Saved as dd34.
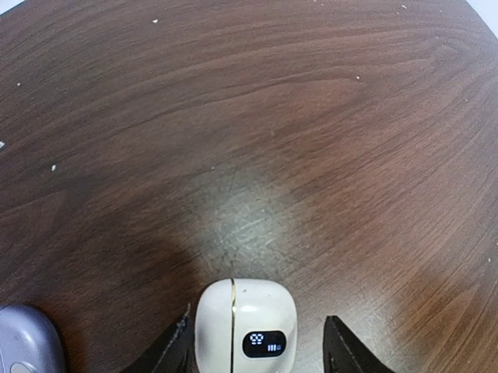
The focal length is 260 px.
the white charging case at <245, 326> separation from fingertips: 0.006 m
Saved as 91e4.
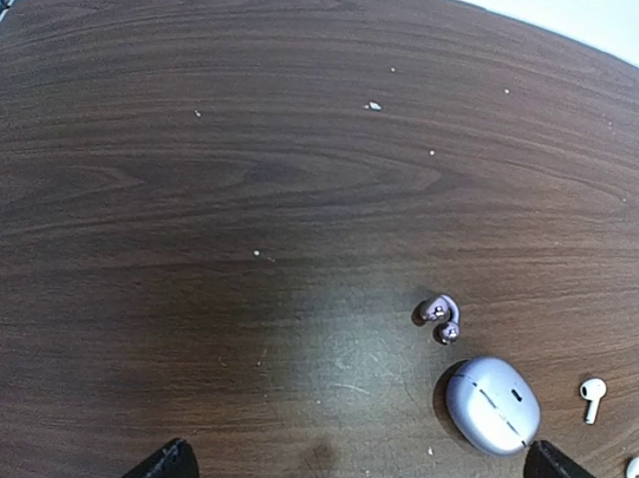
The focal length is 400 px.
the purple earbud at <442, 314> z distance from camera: 0.227 m
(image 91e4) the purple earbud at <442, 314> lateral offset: 0.048 m right
